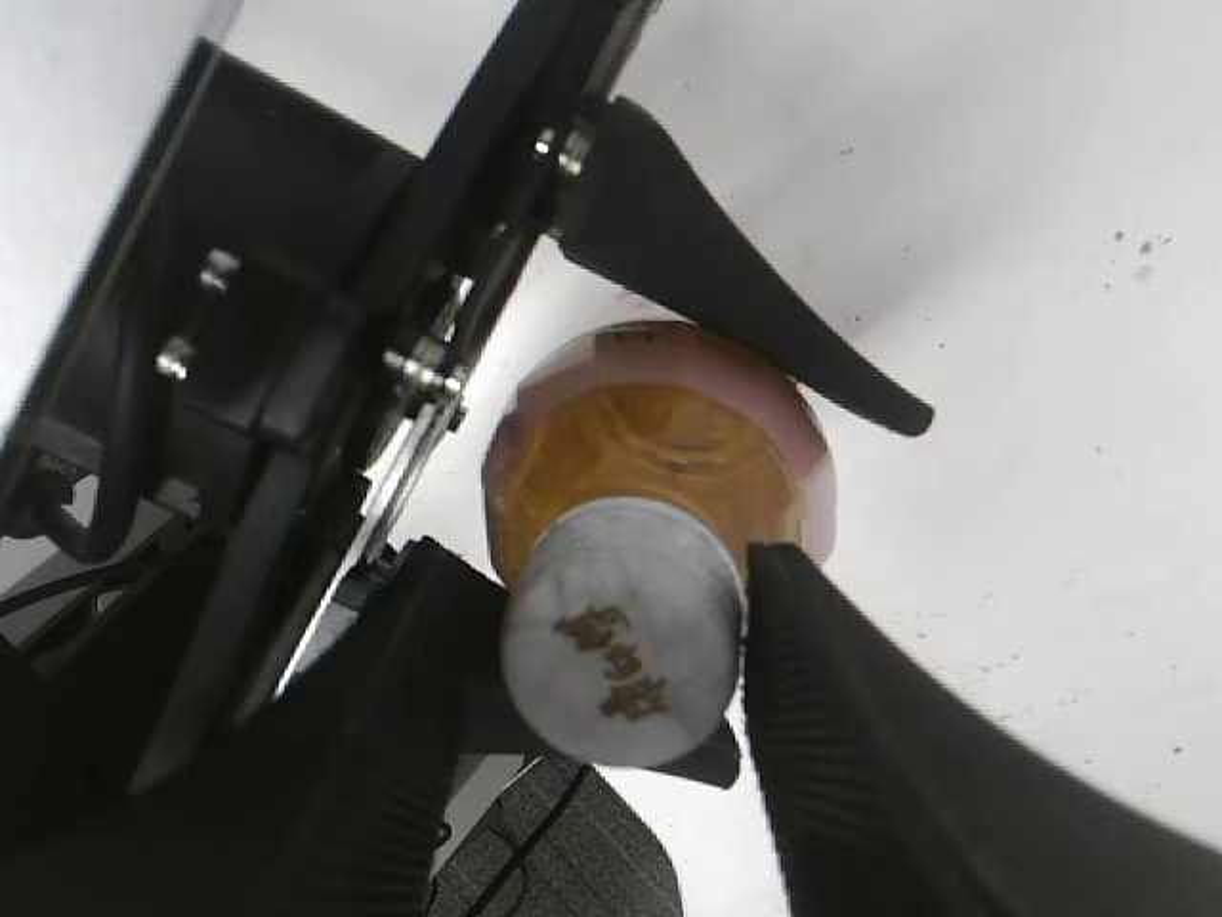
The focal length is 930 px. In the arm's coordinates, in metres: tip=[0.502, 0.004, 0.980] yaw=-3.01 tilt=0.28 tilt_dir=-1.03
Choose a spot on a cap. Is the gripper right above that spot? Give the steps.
Cap: at (623, 631)
Where the gripper would land: (606, 620)
Error right in the picture ≈ 0.003 m
Error up in the picture ≈ 0.003 m
Picture right, in the arm's axes = (cos(yaw), sin(yaw)) = (cos(-3.01), sin(-3.01)) = (-0.991, -0.131)
Picture up, in the arm's axes = (-sin(yaw), cos(yaw)) = (0.131, -0.991)
Move = error right * picture right + error up * picture up = 0.003 * (-0.991, -0.131) + 0.003 * (0.131, -0.991) = (-0.003, -0.003) m
Target = tip + move = (0.502, 0.004) + (-0.003, -0.003) = (0.499, 0.001) m
Distance to move = sqrt((-0.003)^2 + (-0.003)^2) = 0.004 m
Lined up (within 0.02 m)? 0.004 < 0.02, so yes
